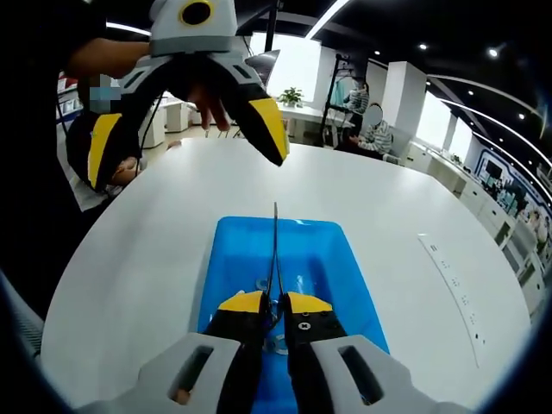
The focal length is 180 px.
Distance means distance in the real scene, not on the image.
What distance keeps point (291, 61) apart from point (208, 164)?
13.418 ft

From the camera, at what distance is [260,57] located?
58.2cm

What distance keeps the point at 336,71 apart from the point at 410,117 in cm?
288.1

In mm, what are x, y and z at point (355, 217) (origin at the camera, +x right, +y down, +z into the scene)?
(134, 12, 290)

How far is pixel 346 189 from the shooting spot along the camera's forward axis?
1.217ft

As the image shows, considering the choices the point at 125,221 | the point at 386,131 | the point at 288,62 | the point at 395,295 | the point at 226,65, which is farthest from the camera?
the point at 288,62

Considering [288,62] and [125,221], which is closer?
[125,221]

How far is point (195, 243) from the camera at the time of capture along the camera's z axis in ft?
0.665

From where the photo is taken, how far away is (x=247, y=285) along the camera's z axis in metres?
0.167

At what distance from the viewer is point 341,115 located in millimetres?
1842

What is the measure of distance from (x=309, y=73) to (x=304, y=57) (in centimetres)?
42.9

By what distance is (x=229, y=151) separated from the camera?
1.535ft

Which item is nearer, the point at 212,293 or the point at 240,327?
the point at 240,327

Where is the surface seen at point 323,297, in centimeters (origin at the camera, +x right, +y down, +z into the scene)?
(4.7, 8.7, 16.3)

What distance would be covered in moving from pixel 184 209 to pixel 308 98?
13.844 ft

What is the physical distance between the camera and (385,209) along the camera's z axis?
32.9cm

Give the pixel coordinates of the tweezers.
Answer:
(276,249)

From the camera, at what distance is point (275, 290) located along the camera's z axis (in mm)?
168
